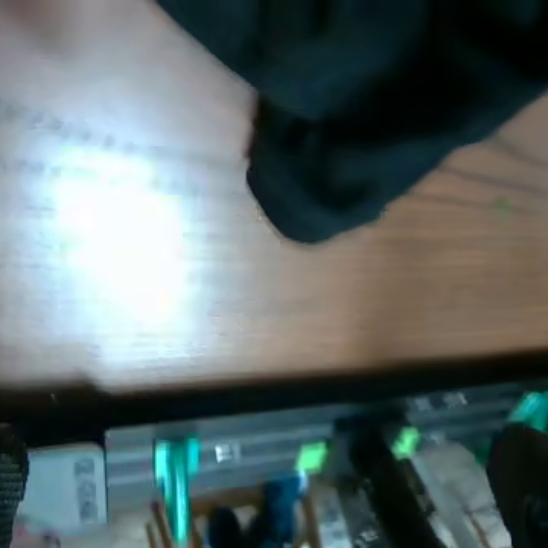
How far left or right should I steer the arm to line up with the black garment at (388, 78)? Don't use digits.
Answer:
right four centimetres
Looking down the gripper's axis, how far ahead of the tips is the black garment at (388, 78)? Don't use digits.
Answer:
nine centimetres
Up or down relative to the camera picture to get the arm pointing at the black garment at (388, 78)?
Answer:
up
